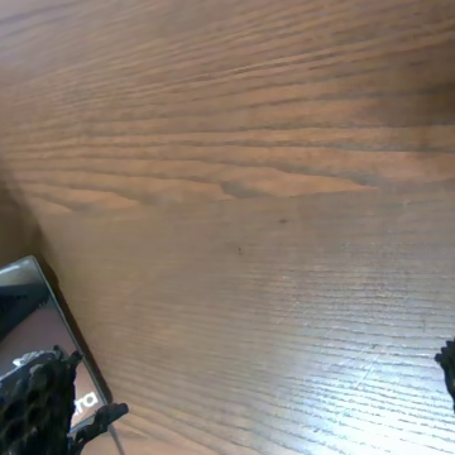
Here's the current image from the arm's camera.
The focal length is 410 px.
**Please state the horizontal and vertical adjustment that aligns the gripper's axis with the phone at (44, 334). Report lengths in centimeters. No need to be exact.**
It's 18 centimeters left and 16 centimeters down.

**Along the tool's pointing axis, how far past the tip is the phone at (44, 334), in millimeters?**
About 213 millimeters along the axis.

